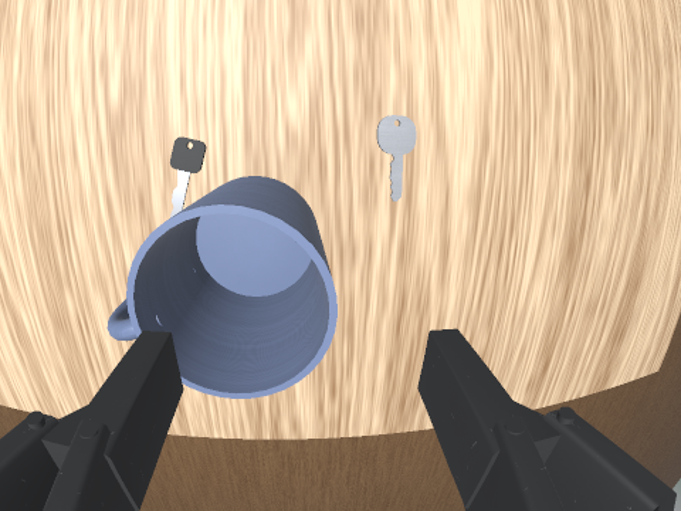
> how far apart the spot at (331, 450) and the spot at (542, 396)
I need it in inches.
49.7 in
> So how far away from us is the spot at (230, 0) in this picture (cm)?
17.5 cm
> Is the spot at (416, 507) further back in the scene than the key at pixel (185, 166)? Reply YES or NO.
YES
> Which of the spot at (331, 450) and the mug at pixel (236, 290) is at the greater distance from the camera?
the spot at (331, 450)
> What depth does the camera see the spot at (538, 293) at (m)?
0.262 m
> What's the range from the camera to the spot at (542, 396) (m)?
0.301 m
